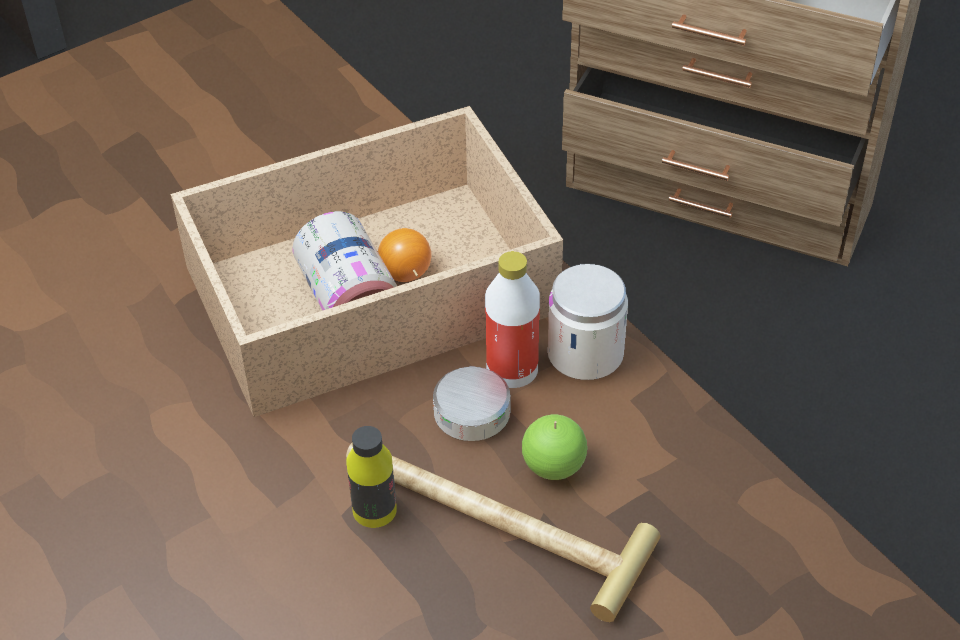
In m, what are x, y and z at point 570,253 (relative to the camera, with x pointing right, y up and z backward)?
(0.178, 0.131, -3.001)

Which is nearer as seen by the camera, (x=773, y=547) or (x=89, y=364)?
(x=773, y=547)

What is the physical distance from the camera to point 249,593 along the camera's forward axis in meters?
1.539

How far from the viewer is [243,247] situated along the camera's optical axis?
6.104 feet

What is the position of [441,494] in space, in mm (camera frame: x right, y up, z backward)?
(-40, -183, -1594)

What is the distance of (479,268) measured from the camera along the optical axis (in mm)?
1684

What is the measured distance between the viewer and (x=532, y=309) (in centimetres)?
163.8

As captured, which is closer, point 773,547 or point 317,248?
point 773,547

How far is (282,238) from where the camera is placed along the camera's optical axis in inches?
73.92

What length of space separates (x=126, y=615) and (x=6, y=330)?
17.28 inches

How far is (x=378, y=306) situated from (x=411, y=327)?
6.2 centimetres

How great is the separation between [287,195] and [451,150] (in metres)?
0.215

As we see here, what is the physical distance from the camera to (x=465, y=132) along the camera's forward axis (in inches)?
74.20

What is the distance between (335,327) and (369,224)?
281mm

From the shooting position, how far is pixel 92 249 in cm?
188.1

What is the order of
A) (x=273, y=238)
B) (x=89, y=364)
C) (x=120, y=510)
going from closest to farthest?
(x=120, y=510) → (x=89, y=364) → (x=273, y=238)

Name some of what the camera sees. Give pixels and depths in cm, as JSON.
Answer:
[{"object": "jar", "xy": [587, 322], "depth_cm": 165.4}]

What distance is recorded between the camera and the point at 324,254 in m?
1.746
